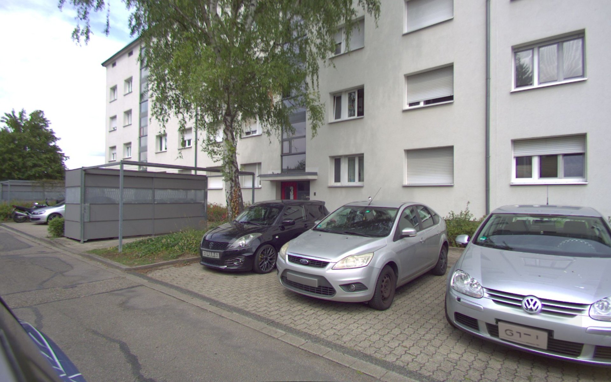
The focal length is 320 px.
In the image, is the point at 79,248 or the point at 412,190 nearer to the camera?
the point at 79,248

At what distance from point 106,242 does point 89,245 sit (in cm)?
71

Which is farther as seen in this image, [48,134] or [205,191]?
[48,134]

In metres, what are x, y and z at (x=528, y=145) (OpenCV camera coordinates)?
(6.85, -1.29, 9.58)

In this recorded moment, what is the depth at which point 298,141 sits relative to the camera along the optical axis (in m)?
17.5

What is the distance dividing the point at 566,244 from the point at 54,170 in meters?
31.0

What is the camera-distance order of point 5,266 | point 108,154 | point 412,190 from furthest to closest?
point 108,154, point 412,190, point 5,266

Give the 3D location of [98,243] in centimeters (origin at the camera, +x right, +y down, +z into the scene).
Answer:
(-635, 164, 998)

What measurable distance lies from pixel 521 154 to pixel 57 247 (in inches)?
559

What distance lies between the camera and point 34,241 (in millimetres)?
10995

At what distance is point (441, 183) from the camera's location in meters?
11.1

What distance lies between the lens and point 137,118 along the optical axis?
87.1 feet

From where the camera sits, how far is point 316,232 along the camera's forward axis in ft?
17.1

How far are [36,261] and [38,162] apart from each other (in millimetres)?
21980

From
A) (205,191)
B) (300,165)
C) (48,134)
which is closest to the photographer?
(205,191)

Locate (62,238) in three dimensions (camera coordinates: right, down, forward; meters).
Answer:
(-8.21, 1.63, 10.93)

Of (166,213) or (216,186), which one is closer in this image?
(166,213)

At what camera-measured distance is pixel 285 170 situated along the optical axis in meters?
16.1

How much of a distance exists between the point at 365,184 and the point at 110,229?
9.28 m

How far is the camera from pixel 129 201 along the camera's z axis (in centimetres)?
1095

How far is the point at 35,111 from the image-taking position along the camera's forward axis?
85.1 feet

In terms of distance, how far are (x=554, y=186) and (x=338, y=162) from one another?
7.77 meters

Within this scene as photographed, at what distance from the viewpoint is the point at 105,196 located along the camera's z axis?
10366 mm
